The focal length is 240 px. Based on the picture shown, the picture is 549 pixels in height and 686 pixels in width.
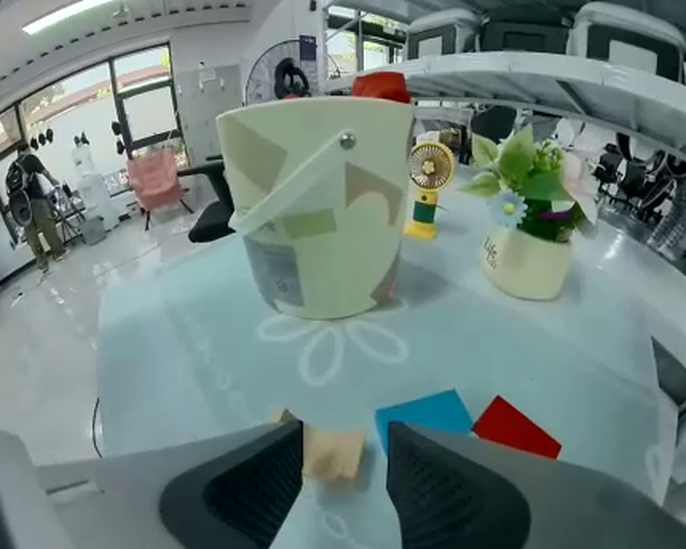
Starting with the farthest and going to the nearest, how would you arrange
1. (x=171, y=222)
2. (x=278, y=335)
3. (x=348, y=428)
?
(x=171, y=222), (x=278, y=335), (x=348, y=428)

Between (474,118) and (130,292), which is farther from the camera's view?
(474,118)

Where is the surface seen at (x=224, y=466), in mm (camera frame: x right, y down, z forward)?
(-37, 58, 55)

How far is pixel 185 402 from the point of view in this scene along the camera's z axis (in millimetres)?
155

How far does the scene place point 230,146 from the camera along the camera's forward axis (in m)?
0.17

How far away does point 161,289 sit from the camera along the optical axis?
11.20 inches

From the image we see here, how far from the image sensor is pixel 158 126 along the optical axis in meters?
2.91

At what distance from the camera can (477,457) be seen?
5.8 cm

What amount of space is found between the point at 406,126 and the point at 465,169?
1075 mm

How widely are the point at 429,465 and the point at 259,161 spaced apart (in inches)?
7.73

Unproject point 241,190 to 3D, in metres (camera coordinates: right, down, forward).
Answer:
(-0.081, -0.069, 0.183)

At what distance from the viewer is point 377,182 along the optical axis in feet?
0.58

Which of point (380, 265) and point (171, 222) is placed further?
point (171, 222)

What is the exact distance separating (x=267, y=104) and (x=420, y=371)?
0.738ft

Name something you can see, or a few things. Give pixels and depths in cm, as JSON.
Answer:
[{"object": "red block", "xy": [517, 428], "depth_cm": 12.0}, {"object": "blue block", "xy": [428, 418], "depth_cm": 13.4}, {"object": "tan block", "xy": [331, 454], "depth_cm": 11.1}, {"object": "cream bucket", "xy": [319, 208], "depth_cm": 17.4}, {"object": "flower pot", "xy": [532, 246], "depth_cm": 22.8}, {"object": "small yellow toy fan", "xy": [428, 182], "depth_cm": 35.8}]

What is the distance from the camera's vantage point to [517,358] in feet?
0.60

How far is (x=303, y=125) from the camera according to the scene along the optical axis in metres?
0.14

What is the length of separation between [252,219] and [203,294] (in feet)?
0.49
